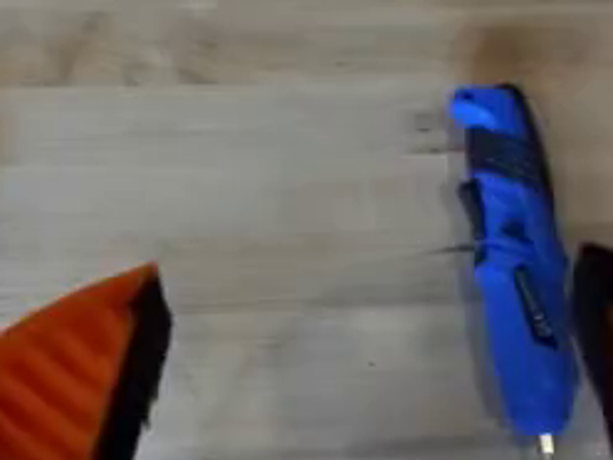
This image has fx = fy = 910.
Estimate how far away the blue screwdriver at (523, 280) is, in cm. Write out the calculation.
Real size ≈ 21.5 cm
Opposite edges: (485, 88), (555, 442)
Apparent size = sqrt((555 - 485)^2 + (442 - 88)^2) = 361 px
Depth = focal length * real size / apparent size = 910 * 21.5 / 361 = 54.2 cm
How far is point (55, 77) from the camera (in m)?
0.556
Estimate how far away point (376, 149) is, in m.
0.570
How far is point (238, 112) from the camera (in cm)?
56.4
